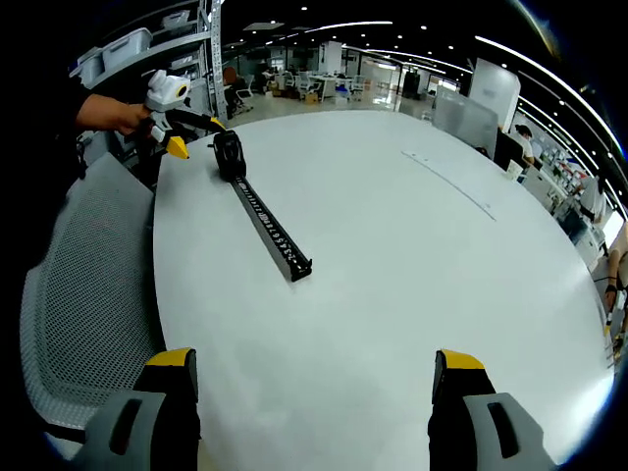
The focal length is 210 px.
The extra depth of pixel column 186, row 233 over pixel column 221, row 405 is 12.6 centimeters.
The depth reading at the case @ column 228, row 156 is 32.1 centimeters.
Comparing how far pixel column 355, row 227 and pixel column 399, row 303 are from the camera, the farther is pixel column 355, row 227.
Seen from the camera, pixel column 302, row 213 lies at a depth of 28.2 centimeters.
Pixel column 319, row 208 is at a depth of 29.0 centimeters.
